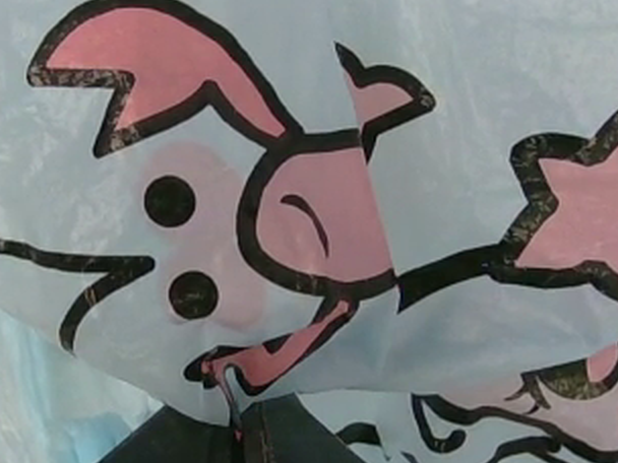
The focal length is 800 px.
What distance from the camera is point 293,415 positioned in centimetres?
10.8

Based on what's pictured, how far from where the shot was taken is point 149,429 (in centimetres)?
10.0

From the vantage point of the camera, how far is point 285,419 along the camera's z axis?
0.105m

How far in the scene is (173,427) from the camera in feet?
0.330
